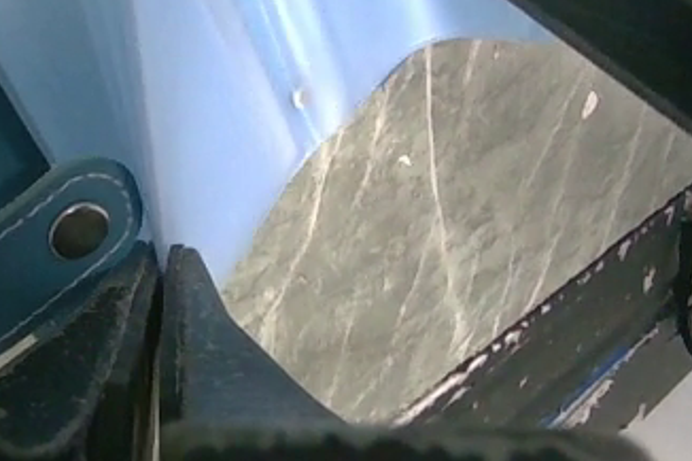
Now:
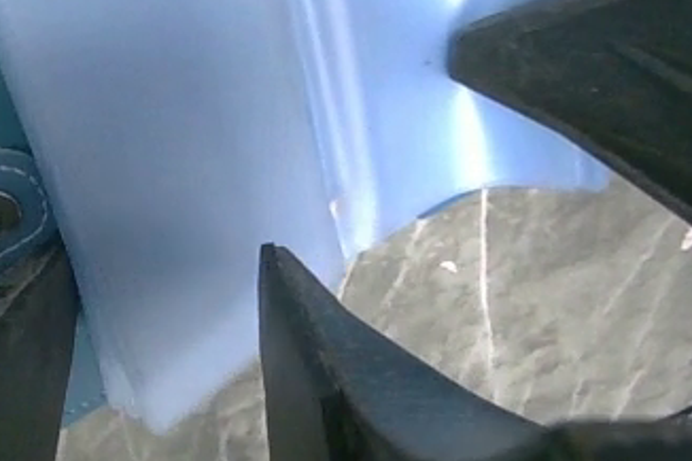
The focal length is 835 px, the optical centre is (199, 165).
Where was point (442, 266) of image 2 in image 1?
[399, 161]
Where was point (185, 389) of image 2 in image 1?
hidden
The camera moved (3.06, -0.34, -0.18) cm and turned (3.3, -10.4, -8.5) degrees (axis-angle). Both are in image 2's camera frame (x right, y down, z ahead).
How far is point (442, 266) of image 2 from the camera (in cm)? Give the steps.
In image 1: (399, 161)
Lens distortion: small
Corrected for the turn = (399, 161) rotated by (-3.3, 10.4, 8.5) degrees = (563, 254)
Shift in x = 563 - 442 = 121 px
Pixels from centre = 563 - 199 = 364 px
Depth = (focal length · move right - pixels from centre · move ahead) / shift = (835 · 3.06 - 364 · (-0.18)) / 121 = (2555.1 - (-65.52)) / 121 = 2620.62 / 121 = 21.7 cm
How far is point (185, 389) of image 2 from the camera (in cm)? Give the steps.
In image 1: hidden, so can't triangulate
Estimated depth ≈ 16.1 cm
